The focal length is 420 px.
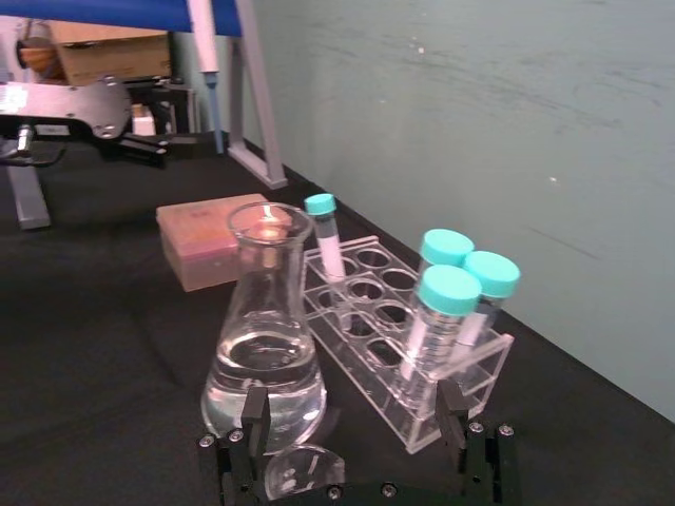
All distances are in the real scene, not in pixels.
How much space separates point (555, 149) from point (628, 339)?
294mm

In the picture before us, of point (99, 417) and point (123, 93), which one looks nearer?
point (99, 417)

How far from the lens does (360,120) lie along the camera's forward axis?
0.93 meters

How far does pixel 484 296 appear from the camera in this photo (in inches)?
9.91

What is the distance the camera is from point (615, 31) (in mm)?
509

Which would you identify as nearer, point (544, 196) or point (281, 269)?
point (281, 269)

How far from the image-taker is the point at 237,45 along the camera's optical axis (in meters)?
0.59

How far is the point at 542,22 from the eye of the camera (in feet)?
1.88

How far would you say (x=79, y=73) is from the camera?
5.517 feet

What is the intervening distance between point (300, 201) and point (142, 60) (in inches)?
61.10

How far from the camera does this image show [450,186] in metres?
0.77

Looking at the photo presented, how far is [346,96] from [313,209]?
71.5 centimetres

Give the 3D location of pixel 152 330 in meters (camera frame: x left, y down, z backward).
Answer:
(0.154, 0.064, -0.347)

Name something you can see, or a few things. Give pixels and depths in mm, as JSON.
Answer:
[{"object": "flask", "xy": [265, 338], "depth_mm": 239}]

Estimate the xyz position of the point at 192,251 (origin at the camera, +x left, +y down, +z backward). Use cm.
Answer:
(13.1, -0.3, -38.1)

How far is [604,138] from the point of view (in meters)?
0.55

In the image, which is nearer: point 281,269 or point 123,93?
point 281,269

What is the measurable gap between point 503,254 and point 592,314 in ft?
0.54
